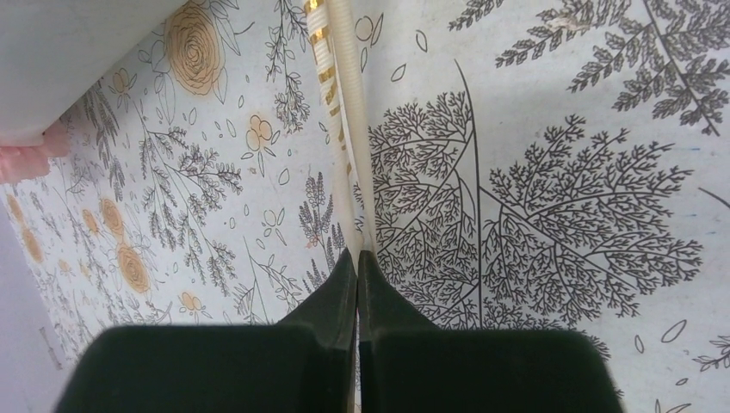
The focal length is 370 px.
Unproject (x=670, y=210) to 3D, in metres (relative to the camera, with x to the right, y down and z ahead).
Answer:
(0.078, 0.000, 0.094)

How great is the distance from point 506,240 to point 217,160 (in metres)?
0.14

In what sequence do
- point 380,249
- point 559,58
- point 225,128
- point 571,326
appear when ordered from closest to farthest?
point 559,58
point 571,326
point 380,249
point 225,128

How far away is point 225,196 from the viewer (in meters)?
0.19

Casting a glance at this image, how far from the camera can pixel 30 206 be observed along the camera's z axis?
345mm

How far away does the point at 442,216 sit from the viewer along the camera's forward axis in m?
0.13

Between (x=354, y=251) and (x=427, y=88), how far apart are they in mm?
66

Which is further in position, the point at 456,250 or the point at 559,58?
the point at 456,250

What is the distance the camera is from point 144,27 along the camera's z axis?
174 mm

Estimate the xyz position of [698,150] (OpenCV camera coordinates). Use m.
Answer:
(0.080, -0.014, 0.088)

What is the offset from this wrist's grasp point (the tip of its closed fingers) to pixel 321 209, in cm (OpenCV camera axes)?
(-1.7, -1.9, 0.8)

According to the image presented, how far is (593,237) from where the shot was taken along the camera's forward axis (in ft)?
0.35

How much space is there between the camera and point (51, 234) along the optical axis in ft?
1.11

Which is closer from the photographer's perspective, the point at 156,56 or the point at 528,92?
the point at 528,92

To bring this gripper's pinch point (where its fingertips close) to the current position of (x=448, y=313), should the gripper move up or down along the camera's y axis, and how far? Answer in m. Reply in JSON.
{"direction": "down", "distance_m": 0.020}

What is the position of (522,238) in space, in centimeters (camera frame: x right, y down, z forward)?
(4.9, 0.9, 11.7)

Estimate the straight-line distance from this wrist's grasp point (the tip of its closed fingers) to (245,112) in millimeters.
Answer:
82

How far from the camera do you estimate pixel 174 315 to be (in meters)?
0.26

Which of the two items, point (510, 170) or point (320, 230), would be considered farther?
point (320, 230)

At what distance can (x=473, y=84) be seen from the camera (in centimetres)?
11.0

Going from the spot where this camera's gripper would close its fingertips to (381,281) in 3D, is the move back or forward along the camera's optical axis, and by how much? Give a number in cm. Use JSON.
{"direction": "back", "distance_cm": 4.1}

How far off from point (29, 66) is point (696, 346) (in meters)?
0.27

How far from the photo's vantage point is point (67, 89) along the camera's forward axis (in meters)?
0.20

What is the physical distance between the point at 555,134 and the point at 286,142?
0.10 metres

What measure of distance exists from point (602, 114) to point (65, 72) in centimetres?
23.3

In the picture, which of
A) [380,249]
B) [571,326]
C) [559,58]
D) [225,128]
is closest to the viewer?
[559,58]
